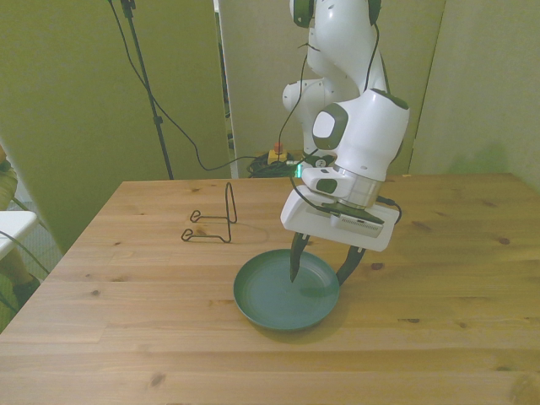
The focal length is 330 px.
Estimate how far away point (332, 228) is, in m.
0.55
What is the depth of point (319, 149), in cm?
59.0
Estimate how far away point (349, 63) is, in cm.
65.8
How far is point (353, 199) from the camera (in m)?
0.51
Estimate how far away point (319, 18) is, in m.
0.64
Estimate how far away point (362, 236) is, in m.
0.57
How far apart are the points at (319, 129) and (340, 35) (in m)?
0.20
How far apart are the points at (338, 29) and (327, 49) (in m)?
0.04
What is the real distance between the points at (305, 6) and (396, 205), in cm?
49.4
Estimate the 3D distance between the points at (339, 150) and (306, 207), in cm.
10.9
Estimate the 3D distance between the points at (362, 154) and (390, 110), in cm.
7.3
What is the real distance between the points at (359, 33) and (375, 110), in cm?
22.8
